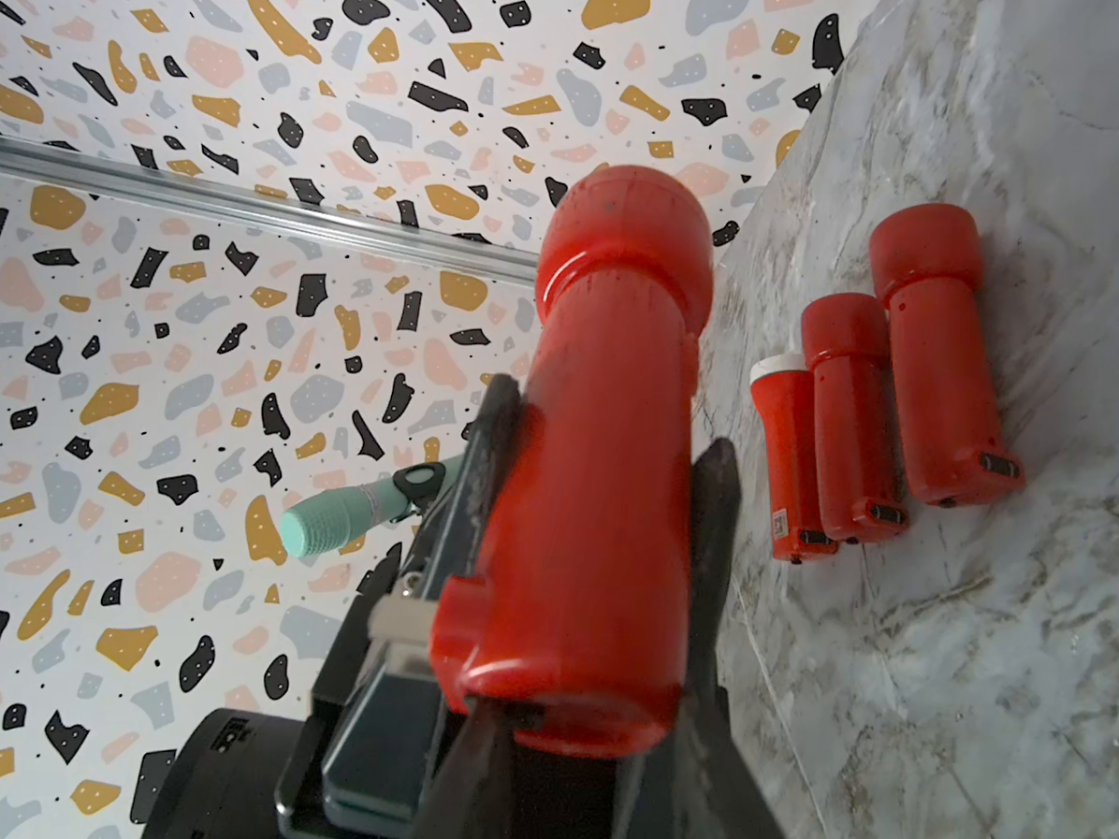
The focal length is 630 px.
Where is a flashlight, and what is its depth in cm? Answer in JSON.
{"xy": [603, 489], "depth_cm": 10.0}
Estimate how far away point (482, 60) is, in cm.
58.1
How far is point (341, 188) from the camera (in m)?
0.767
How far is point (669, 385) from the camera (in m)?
0.121
